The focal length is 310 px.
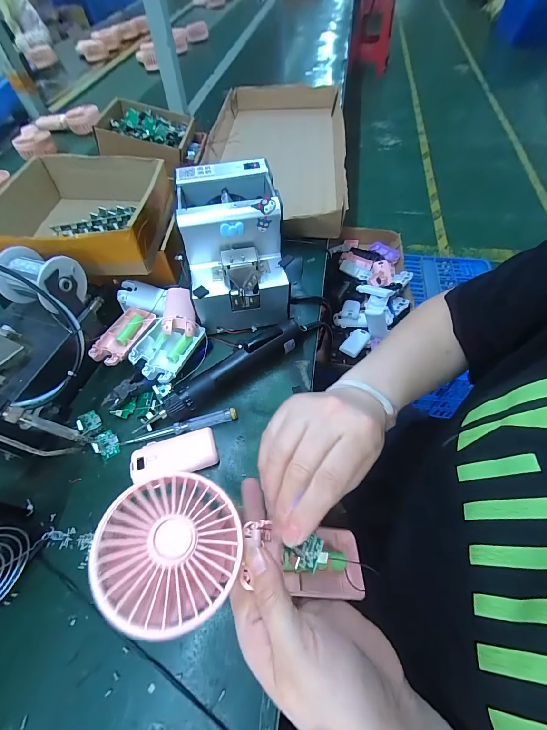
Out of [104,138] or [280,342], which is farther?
[104,138]

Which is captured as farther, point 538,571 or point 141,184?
point 141,184

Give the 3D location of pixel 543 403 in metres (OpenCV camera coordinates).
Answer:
(0.172, 0.025, 0.204)

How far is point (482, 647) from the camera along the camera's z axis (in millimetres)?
180

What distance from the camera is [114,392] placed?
371 millimetres

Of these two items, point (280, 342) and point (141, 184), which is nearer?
point (280, 342)

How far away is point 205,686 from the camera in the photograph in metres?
0.25

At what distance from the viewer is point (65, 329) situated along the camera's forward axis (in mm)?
357

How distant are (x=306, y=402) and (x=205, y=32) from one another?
1.55 metres

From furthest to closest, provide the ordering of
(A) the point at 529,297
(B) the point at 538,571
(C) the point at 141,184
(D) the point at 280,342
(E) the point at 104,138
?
1. (E) the point at 104,138
2. (C) the point at 141,184
3. (D) the point at 280,342
4. (A) the point at 529,297
5. (B) the point at 538,571

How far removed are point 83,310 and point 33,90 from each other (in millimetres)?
841

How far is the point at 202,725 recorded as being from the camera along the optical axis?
0.790ft

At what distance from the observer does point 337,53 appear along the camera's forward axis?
3.566 ft

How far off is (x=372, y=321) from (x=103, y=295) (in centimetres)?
59.5

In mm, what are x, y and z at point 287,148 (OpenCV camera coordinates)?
(35, -578, 828)

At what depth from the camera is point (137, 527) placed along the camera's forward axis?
0.610ft

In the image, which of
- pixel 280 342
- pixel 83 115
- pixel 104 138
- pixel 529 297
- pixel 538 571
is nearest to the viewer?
pixel 538 571

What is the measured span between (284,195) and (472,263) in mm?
627

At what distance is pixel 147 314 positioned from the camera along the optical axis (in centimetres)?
43.5

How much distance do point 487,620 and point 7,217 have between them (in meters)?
0.77

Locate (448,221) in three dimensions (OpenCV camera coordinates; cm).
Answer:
(98.7, -81.3, 179.2)

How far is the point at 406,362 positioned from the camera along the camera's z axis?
32.3 centimetres

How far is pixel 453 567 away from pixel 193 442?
0.26 metres
